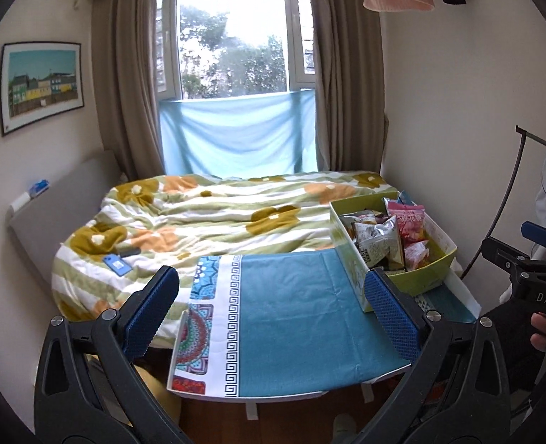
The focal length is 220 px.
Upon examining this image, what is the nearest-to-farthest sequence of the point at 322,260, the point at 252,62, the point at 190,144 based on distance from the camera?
the point at 322,260, the point at 252,62, the point at 190,144

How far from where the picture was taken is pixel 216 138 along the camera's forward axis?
156.5 centimetres

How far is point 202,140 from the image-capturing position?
5.116 feet

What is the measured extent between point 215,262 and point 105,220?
0.842 m

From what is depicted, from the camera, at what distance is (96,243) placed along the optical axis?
0.845 metres

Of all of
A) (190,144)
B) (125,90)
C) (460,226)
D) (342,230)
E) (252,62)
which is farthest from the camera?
(190,144)

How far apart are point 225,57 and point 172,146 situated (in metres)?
0.813

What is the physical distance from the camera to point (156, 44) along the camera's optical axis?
100.7 centimetres

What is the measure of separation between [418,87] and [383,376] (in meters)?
1.336

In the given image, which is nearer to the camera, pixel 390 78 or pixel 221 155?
pixel 390 78

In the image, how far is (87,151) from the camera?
3.549 feet

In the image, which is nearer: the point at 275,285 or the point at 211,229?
the point at 275,285

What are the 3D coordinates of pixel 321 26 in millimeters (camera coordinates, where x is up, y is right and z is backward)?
(1148, 292, -893)

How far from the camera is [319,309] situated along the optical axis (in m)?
0.493

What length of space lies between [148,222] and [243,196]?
60.8 cm

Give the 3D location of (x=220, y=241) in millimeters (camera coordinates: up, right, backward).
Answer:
(-95, -256, -1048)

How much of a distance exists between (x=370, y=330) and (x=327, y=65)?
1.372m

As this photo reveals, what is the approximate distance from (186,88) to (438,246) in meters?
1.768

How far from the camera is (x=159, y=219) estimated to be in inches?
47.42

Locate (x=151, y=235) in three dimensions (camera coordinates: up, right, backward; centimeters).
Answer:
(-8.2, -65.2, -105.7)

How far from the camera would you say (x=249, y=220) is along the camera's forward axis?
46.91 inches

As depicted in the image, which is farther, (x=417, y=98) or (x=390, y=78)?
(x=390, y=78)

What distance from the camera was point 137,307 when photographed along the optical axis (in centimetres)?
8.2
